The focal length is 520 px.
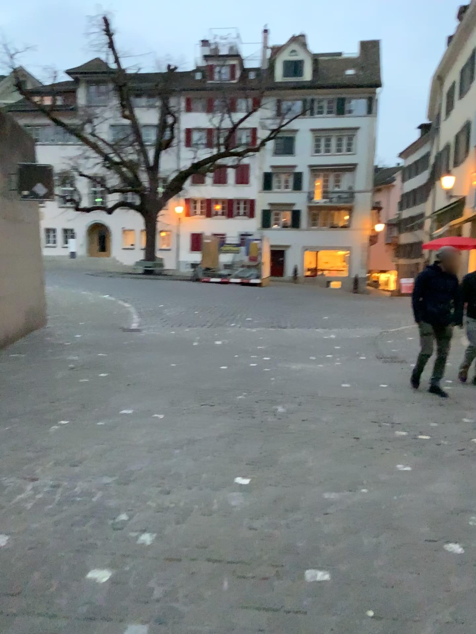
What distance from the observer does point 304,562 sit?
8.00 ft

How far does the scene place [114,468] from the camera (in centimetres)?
338

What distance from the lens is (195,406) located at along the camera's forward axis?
4.86 m

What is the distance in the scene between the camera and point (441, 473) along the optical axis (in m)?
3.64

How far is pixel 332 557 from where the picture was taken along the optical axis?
2.49 m

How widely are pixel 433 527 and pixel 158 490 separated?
5.12ft

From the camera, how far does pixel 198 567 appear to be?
2.35m

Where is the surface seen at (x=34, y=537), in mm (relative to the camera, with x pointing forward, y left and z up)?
(2504, 967, -1089)

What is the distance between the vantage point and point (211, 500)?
3016 millimetres

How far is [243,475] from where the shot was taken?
339cm

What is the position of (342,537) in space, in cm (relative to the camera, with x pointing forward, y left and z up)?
(268, -54, -116)

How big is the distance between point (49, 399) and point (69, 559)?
2624 mm

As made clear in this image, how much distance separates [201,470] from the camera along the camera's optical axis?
11.3 feet

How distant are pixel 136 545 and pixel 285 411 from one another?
2564 mm

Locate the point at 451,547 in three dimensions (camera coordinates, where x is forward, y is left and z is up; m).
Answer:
(2.66, -1.09, -1.20)

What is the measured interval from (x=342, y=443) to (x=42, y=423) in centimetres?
238
